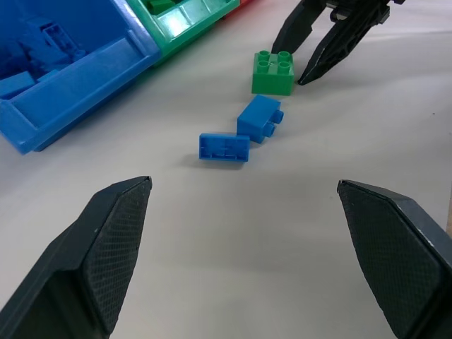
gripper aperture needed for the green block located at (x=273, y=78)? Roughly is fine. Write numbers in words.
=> Thirty-one millimetres.
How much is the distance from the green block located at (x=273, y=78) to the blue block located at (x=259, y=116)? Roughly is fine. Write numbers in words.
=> Fifty-two millimetres.
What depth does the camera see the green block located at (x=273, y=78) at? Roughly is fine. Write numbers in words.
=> Two hundred eighteen millimetres.
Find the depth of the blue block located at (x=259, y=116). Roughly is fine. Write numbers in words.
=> One hundred eighty-five millimetres.
